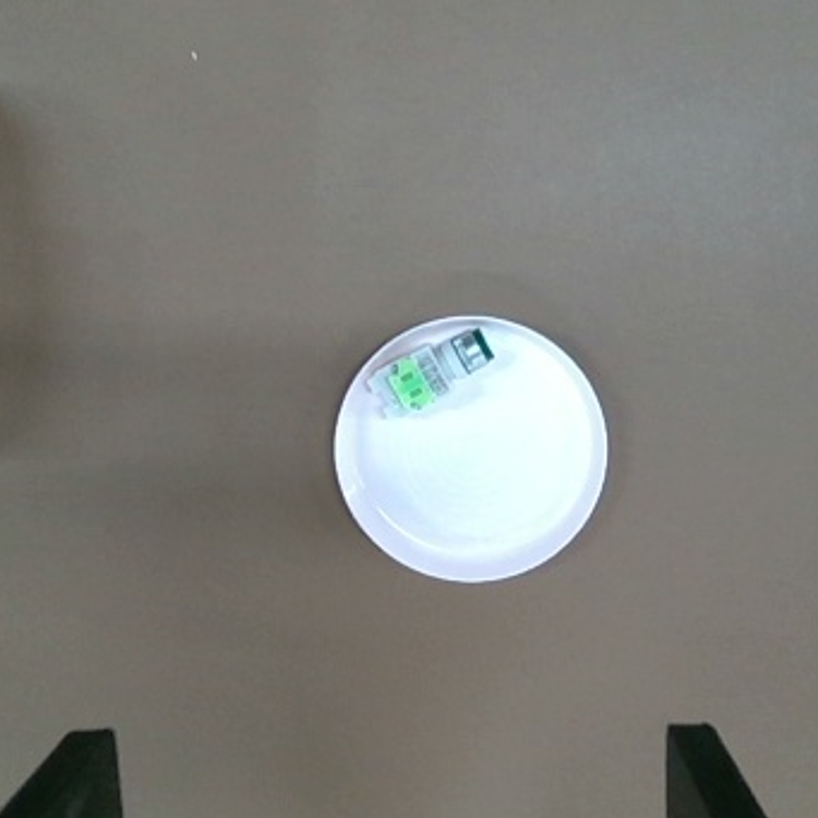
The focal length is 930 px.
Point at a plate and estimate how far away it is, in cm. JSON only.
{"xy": [473, 488], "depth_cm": 65.0}
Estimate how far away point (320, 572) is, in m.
0.670
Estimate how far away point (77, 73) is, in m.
0.613
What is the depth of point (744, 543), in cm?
65.1
